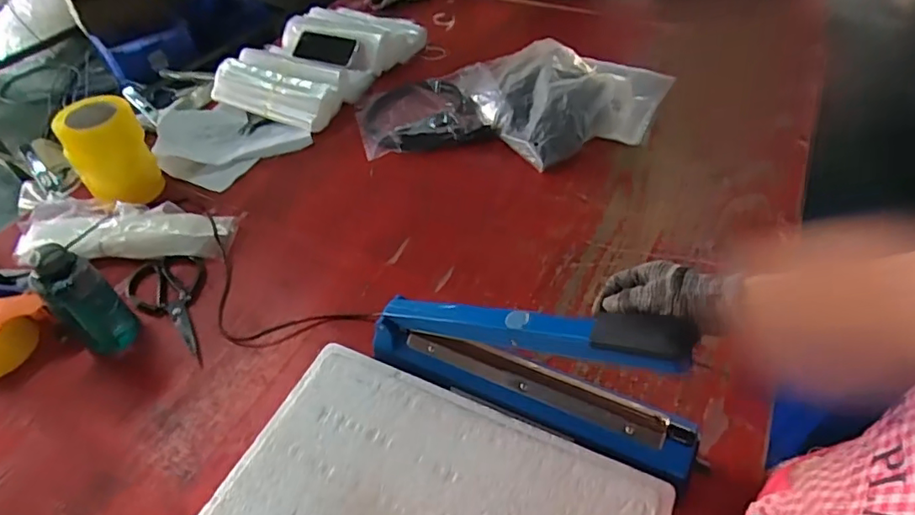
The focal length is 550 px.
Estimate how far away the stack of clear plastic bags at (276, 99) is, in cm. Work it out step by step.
Edge pixels: (215, 74), (338, 112)
Actual size ≈ 27.1 cm
Size in pixels = √((338 − 215)² + (112 − 74)²) = 129 px
Distance from the camera = focal length × actual size / size in pixels = 550 × 27.1 / 129 = 115.5 cm
